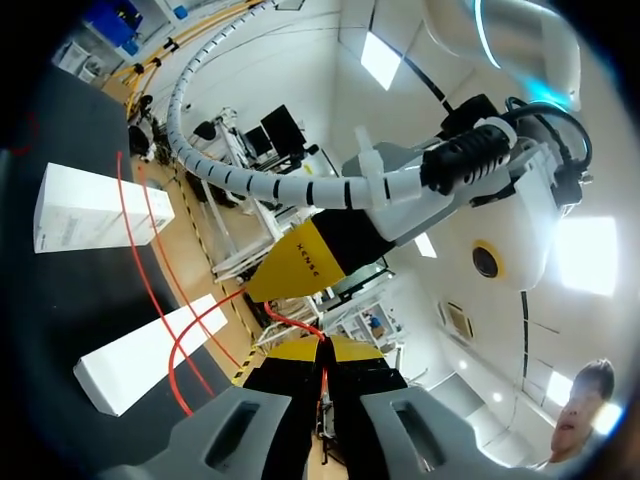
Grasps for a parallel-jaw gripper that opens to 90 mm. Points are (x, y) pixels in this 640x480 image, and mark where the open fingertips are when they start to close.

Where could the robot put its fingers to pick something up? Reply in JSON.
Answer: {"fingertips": [[170, 331], [186, 346]]}

